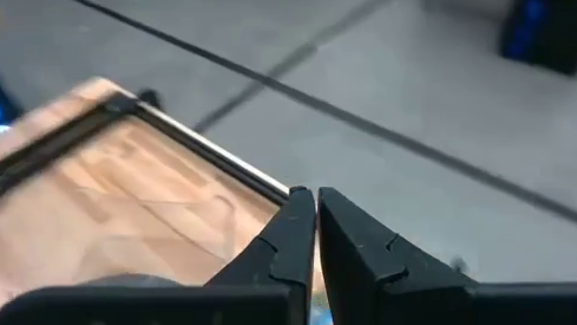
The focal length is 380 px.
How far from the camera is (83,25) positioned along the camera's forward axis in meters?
3.031

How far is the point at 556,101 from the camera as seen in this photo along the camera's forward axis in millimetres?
2108

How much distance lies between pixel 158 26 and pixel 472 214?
8.431 feet

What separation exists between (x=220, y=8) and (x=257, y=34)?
58.6 centimetres

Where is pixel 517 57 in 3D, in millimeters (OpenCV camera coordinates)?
(1418, -651, 2342)

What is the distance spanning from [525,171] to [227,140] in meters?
1.448

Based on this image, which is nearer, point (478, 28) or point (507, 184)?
point (507, 184)

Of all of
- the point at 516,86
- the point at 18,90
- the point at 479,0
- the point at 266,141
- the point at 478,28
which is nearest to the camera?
the point at 266,141

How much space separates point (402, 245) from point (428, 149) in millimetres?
1952

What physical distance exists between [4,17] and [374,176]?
3426 millimetres

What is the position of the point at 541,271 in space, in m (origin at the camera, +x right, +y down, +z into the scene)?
(0.935, 0.401, 1.440)

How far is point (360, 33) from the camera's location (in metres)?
2.721

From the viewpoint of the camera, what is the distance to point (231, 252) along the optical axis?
603mm

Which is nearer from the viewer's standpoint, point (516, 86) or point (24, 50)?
point (516, 86)

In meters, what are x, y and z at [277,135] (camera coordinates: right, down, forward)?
(-0.057, -0.145, 2.030)

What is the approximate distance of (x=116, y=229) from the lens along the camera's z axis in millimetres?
638

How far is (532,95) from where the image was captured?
7.058 ft

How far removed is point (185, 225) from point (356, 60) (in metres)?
2.098

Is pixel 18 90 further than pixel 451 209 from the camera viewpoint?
Yes

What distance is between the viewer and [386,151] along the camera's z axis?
1.906 metres

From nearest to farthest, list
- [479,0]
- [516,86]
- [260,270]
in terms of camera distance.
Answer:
[260,270]
[516,86]
[479,0]

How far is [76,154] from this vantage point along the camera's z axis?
2.512 feet

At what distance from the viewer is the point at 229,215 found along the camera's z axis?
651 mm
